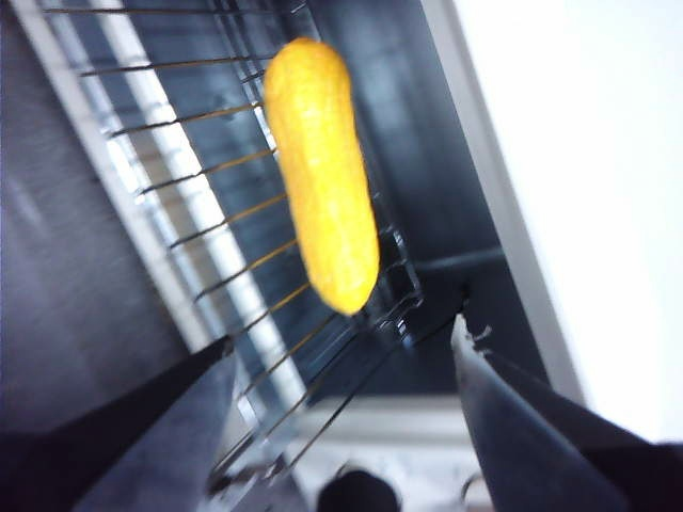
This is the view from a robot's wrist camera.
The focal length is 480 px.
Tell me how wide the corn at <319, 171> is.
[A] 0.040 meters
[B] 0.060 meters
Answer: A
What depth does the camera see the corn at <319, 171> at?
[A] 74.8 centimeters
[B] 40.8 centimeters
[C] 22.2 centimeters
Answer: C
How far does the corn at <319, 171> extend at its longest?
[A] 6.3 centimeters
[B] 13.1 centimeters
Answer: B
